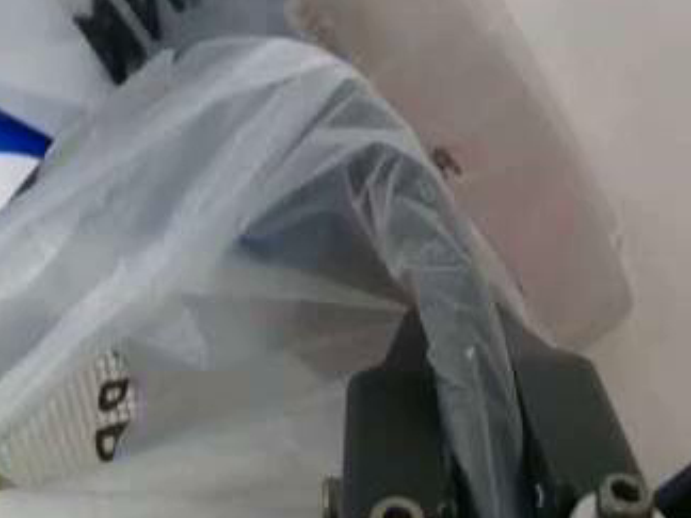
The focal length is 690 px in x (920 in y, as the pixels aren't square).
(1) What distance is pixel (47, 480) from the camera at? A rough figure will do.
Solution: around 0.16m
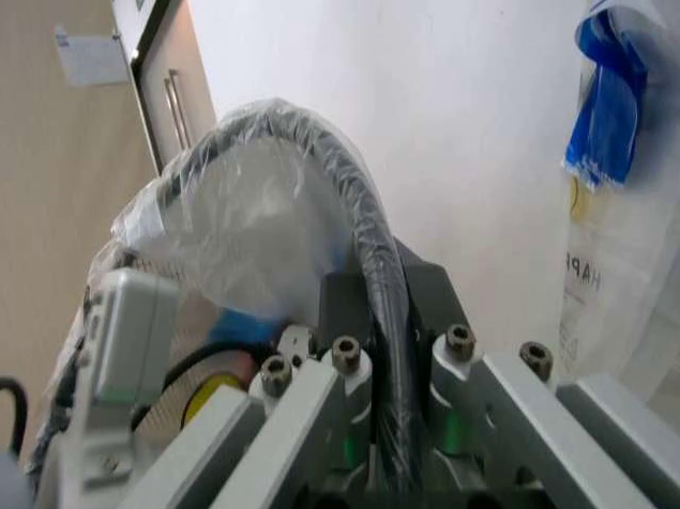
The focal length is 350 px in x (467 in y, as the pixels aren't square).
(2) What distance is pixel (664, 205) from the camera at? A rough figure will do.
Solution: around 0.29m
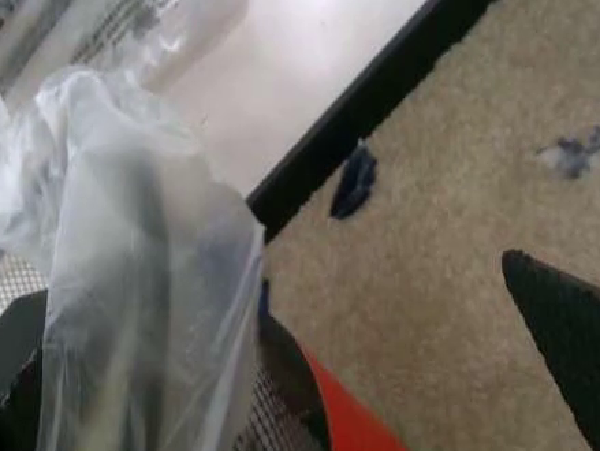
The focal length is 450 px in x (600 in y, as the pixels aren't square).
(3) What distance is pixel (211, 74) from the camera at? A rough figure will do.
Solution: around 0.40m
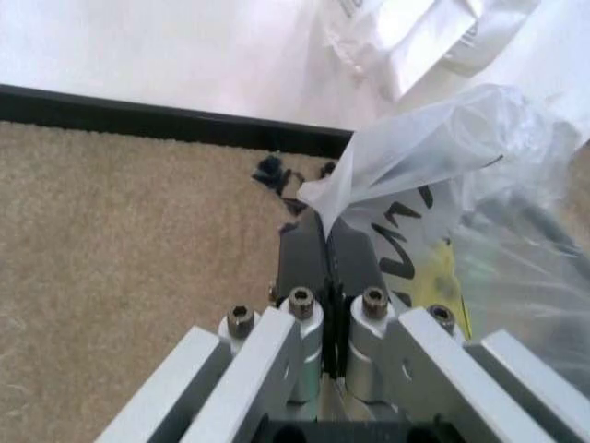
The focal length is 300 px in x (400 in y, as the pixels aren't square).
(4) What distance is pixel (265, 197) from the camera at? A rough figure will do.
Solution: around 0.48m
